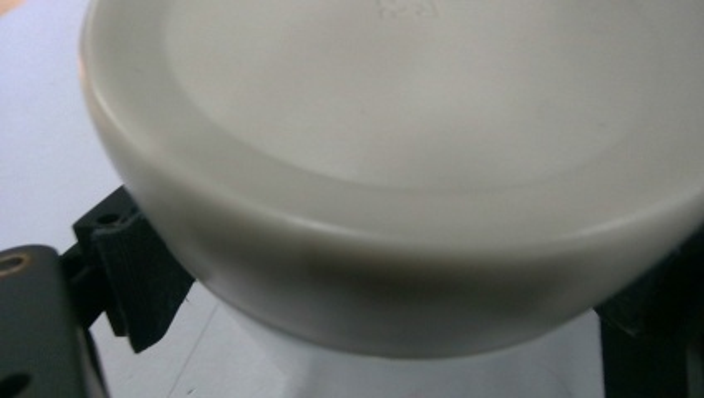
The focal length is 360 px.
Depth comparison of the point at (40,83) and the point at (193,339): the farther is the point at (40,83).
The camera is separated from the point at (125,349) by 0.18 metres.
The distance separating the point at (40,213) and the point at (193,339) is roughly 0.13 metres.
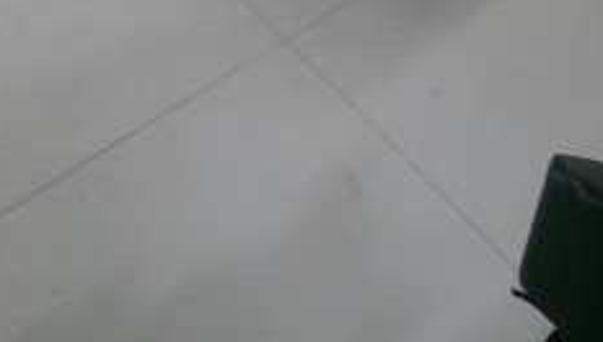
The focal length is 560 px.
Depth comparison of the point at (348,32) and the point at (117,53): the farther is the point at (348,32).
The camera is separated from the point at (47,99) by 0.14 metres.
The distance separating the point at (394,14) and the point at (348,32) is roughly 0.02 metres.
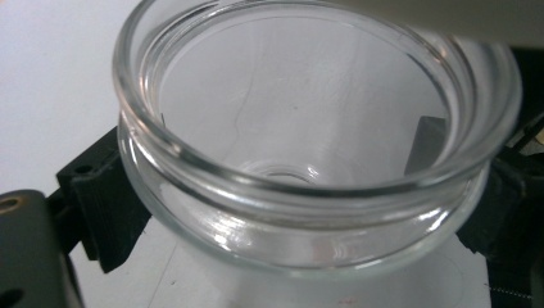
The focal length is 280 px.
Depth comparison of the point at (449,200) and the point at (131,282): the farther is the point at (131,282).
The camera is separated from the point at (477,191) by 0.07 metres.
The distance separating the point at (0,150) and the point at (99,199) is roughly 0.22 metres.
